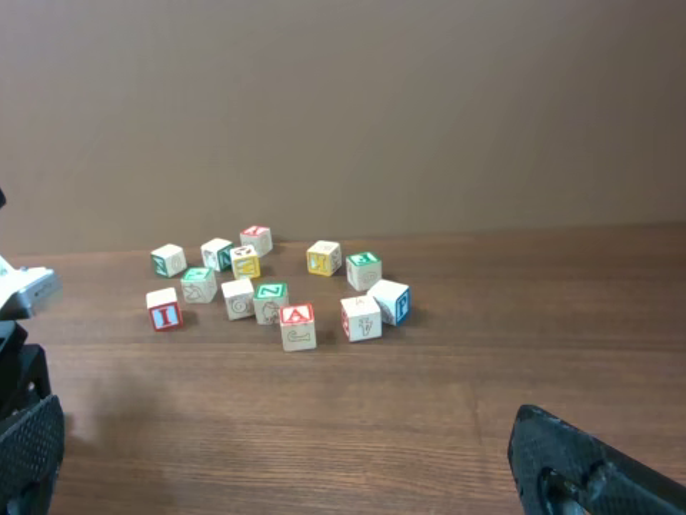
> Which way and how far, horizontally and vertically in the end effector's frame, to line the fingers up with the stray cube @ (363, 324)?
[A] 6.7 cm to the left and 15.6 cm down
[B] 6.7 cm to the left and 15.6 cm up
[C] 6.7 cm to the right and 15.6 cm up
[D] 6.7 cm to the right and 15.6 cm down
D
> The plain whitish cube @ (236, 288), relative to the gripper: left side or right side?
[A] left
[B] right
A
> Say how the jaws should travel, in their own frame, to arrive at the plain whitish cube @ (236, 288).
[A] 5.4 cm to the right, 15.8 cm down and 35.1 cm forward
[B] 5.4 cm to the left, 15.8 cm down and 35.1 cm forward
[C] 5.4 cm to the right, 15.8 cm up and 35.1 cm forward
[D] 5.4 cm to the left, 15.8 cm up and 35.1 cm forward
B
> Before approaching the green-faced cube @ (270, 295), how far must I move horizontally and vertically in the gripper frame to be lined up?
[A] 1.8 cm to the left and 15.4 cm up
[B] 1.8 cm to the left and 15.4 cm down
B
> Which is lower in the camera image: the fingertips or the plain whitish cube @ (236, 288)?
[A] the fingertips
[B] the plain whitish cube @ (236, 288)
A
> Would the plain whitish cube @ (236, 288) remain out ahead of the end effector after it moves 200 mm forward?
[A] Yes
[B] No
A
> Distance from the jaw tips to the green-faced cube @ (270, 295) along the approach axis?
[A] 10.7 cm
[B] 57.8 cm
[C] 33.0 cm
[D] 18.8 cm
C
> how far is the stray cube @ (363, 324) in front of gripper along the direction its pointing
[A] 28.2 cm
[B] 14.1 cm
A
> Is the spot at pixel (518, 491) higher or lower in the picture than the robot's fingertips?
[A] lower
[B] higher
A
